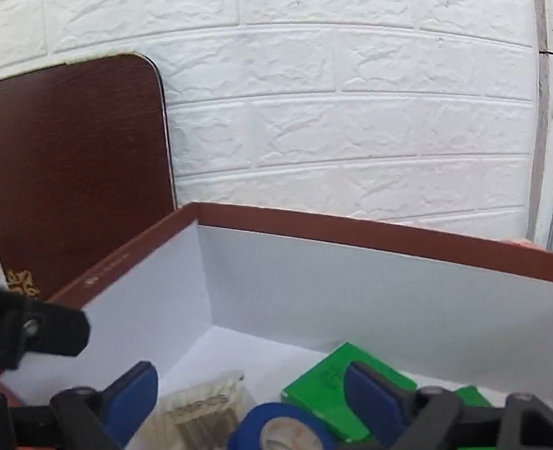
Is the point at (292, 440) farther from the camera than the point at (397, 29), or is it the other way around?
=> the point at (397, 29)
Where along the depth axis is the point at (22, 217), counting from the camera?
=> approximately 360 mm
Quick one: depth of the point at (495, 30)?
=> approximately 421 mm
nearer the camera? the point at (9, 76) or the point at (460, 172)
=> the point at (9, 76)
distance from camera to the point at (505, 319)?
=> approximately 212 mm
